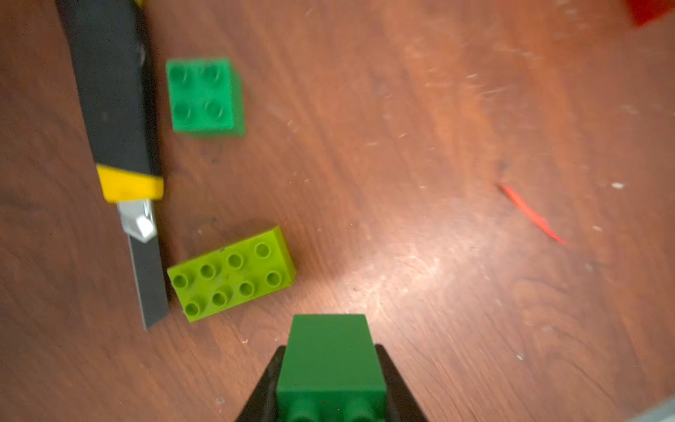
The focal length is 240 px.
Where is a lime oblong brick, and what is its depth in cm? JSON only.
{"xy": [249, 268], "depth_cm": 13.5}
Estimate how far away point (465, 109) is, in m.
0.147
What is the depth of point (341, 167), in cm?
15.0
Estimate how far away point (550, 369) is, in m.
0.171
